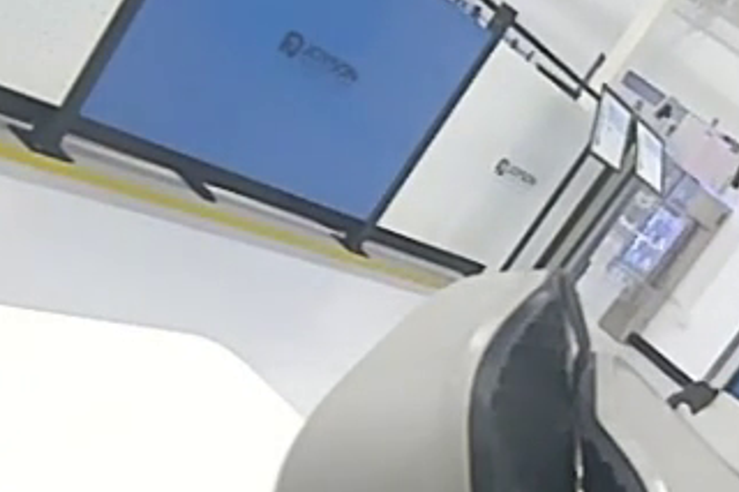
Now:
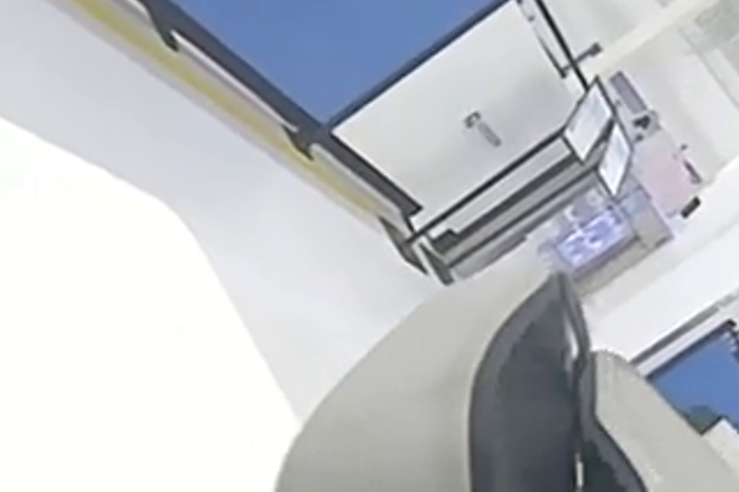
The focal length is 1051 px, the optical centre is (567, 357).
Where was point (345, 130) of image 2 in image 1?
[389, 219]
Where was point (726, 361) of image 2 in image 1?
out of view
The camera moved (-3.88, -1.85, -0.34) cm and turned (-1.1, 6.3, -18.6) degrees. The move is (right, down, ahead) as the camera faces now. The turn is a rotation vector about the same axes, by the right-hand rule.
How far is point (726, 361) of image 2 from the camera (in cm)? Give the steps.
Match in image 1: out of view, so can't triangulate
Depth by eye ≈ 380.4 cm
